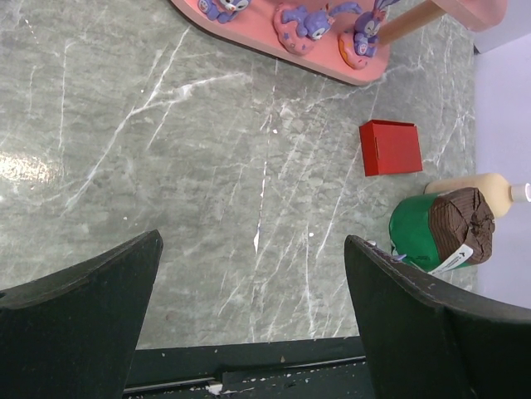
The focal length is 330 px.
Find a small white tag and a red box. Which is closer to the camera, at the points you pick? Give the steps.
Small white tag: pixel (460, 257), depth ≈ 44.9 cm
Red box: pixel (390, 143), depth ≈ 51.4 cm
Comparison: 44.9 < 51.4
Answer: small white tag
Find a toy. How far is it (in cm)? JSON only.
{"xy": [226, 16], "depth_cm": 33.6}
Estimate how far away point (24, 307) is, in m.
0.066
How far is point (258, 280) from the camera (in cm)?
37.9
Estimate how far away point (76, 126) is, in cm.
28.4
